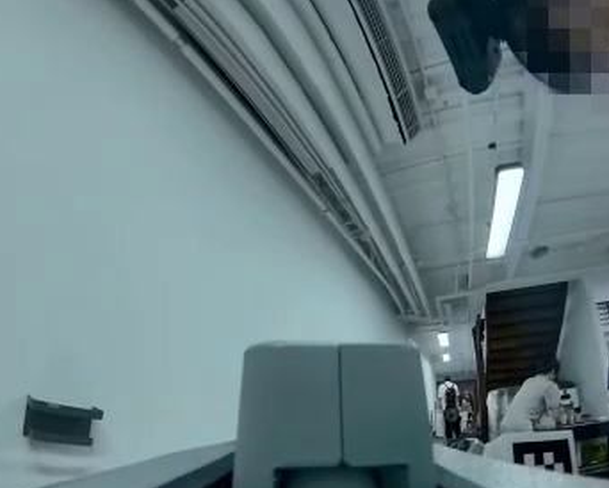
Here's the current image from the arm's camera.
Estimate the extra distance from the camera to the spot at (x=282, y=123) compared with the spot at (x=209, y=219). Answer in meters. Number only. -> 0.46
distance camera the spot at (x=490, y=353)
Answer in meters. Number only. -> 3.51
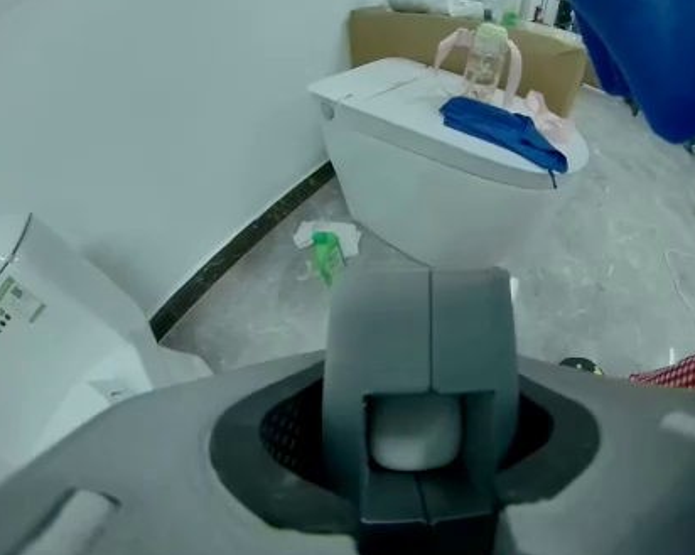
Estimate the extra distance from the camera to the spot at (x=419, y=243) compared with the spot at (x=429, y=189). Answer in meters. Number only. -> 0.22
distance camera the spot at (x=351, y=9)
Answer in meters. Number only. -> 0.62
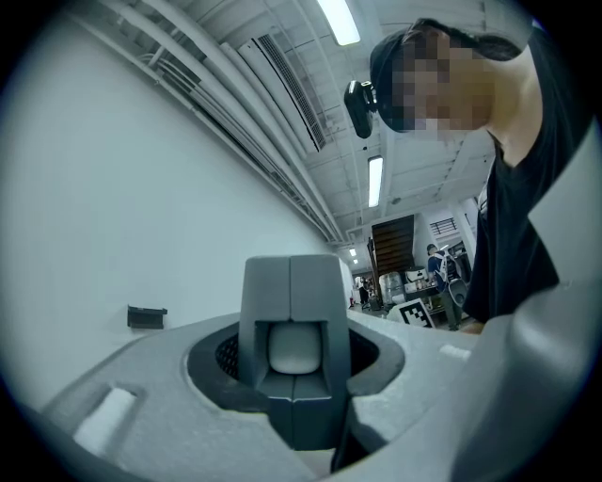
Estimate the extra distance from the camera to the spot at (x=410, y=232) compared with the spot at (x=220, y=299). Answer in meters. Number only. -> 2.70
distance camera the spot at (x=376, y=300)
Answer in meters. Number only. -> 4.00
